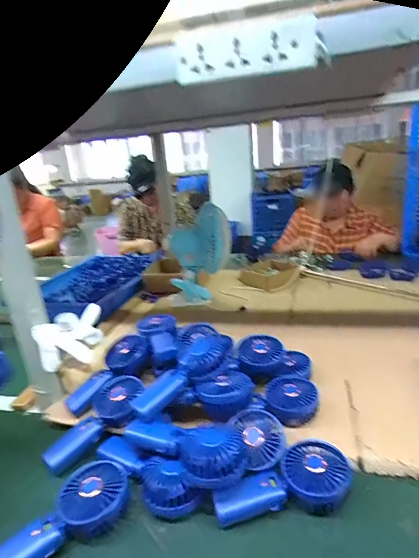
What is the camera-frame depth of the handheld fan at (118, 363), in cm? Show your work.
Opposite edges: (69, 411), (146, 340)
Physical size across the line of sight ≈ 20.2 cm
Size in pixels = √((146 - 69)² + (411 - 340)²) = 105 px
Focal length ≈ 340 px
Depth = focal length × physical size / size in pixels = 340 × 20.2 / 105 = 65.4 cm
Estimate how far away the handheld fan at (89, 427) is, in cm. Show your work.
Opposite edges: (49, 470), (140, 380)
Physical size across the line of sight ≈ 21.4 cm
Size in pixels = √((140 - 49)² + (470 - 380)²) = 128 px
Depth = focal length × physical size / size in pixels = 340 × 21.4 / 128 = 56.8 cm
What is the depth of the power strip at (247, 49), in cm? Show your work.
Opposite edges: (176, 64), (320, 40)
Physical size across the line of sight ≈ 17.5 cm
Size in pixels = √((320 - 176)² + (64 - 40)²) = 146 px
Depth = focal length × physical size / size in pixels = 340 × 17.5 / 146 = 40.8 cm
